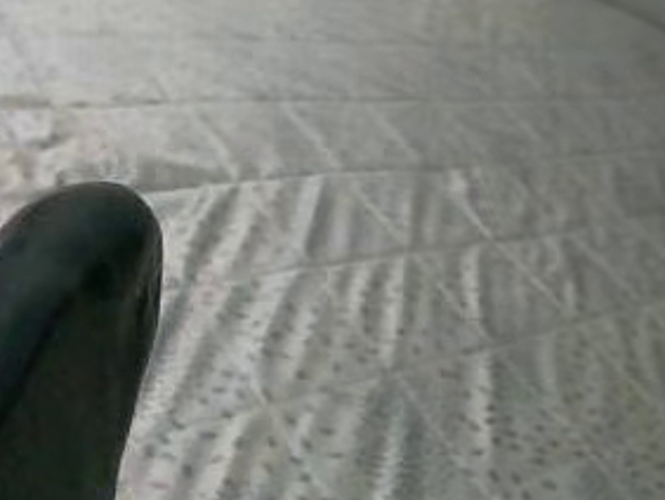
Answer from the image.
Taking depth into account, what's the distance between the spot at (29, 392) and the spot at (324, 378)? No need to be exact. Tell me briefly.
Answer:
54 cm
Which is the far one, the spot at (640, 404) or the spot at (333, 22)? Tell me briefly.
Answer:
The spot at (333, 22) is deeper.
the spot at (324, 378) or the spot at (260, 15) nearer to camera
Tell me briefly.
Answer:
The spot at (324, 378) is closest.
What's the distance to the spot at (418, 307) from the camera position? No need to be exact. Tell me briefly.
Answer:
I'd say 69 cm.
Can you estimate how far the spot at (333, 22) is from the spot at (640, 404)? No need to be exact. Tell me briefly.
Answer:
Looks like 51 cm.
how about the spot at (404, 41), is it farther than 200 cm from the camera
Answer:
Nope
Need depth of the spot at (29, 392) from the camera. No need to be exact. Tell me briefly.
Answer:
Depth: 7 cm.
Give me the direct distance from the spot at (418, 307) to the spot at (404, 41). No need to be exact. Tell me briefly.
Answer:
Somewhere around 43 cm.
